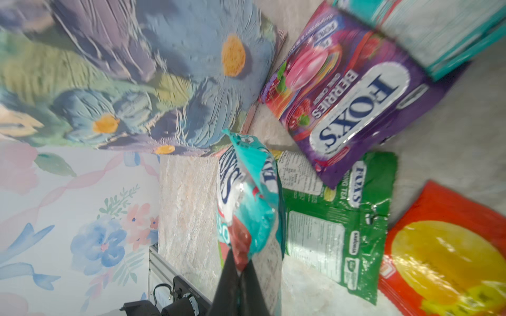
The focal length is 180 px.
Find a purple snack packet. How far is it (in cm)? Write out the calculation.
Location: (348, 89)
Edge pixels: (290, 51), (401, 129)
Span in pixels = sqrt((401 - 290)^2 + (129 - 51)^2) = 136 px
True span: about 14.7 cm
Distance from the camera = focal length * true span / span in pixels = 180 * 14.7 / 136 = 19.5 cm
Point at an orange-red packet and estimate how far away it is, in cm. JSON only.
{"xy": [443, 270], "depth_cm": 13.6}
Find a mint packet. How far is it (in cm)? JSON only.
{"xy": [338, 221], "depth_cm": 17.6}
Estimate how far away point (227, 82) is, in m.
0.198
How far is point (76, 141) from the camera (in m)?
0.142
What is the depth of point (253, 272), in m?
0.068
